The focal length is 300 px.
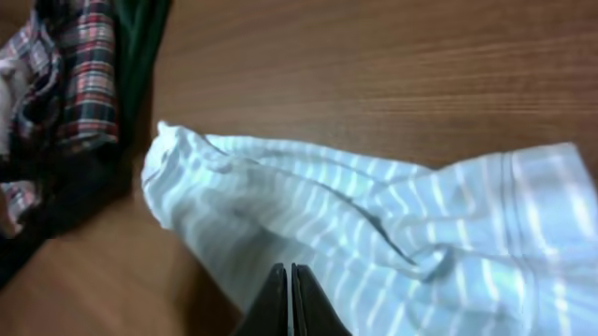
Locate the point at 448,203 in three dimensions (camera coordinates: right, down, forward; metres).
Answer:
(0.068, 0.016, 0.135)

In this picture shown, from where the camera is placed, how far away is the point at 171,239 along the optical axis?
254mm

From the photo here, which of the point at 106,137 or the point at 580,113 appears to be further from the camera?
the point at 106,137

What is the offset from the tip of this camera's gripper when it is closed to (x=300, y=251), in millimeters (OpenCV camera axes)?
(3, 15, 84)

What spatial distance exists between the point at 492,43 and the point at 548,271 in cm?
10.5

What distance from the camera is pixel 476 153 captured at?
13.9 centimetres

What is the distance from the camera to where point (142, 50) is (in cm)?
35.2

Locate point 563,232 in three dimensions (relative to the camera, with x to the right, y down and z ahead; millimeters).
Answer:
(97, 24, 109)

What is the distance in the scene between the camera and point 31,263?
16.72 inches

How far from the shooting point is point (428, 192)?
141mm

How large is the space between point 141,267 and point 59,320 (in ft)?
0.53

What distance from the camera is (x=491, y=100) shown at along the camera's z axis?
0.14 metres

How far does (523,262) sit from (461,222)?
0.03 meters

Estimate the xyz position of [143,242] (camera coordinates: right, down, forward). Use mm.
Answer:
(-140, 69, 277)

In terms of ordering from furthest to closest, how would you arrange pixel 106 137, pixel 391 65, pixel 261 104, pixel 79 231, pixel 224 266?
pixel 79 231
pixel 106 137
pixel 261 104
pixel 224 266
pixel 391 65

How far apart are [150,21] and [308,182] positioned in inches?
12.25

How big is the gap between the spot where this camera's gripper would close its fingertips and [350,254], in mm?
73

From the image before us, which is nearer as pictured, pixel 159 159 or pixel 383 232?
pixel 383 232

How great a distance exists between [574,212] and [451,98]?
0.232 ft

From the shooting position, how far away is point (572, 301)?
108mm

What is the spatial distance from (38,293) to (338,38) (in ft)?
1.55

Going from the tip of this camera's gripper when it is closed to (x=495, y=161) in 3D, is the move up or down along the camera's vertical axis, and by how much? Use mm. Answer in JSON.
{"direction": "up", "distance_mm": 37}

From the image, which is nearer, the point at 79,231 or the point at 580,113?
the point at 580,113

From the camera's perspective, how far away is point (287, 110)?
0.21m

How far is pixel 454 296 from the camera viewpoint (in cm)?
13.0

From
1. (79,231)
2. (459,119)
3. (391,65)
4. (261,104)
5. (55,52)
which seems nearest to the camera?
(459,119)

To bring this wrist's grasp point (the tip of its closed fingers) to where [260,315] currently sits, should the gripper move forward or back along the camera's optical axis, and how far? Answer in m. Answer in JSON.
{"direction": "back", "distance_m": 0.033}
